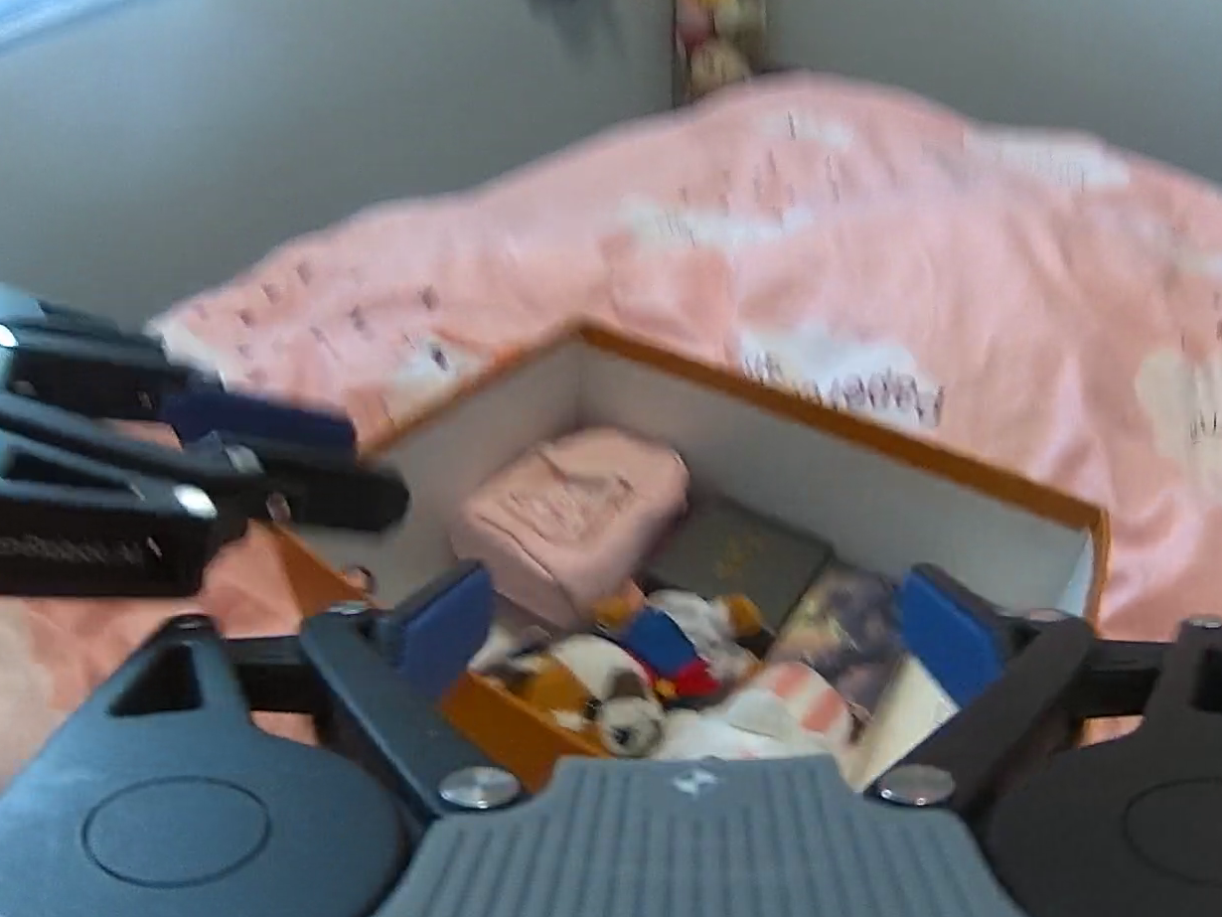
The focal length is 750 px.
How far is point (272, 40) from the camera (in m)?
1.18
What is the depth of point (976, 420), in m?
0.44
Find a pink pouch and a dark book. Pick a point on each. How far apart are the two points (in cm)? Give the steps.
Pink pouch: at (574, 512), depth ≈ 37.0 cm
Dark book: at (743, 551), depth ≈ 38.6 cm
Gap in the image plane ≈ 8.9 cm
Depth gap = 38.6 − 37.0 = 1.6 cm
Total distance = √(gap in the image plane² + depth gap²) = √(8.9² + 1.6²) = 9.0 cm
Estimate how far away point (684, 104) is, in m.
2.19
